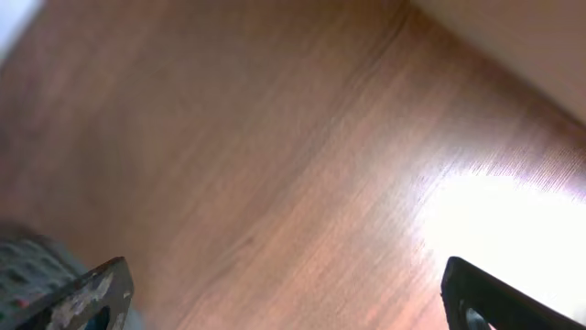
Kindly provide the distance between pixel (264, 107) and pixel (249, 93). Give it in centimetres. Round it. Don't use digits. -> three centimetres
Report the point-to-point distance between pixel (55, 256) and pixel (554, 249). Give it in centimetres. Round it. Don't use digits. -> sixty-four centimetres
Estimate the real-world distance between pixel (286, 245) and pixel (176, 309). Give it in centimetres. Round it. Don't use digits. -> seventeen centimetres
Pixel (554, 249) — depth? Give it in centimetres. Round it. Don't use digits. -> thirty-nine centimetres
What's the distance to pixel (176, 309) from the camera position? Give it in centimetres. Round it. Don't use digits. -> forty centimetres
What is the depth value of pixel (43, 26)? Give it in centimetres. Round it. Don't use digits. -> forty centimetres
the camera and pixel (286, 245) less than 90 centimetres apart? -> yep
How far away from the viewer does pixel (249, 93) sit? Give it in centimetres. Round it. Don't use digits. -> thirty-nine centimetres
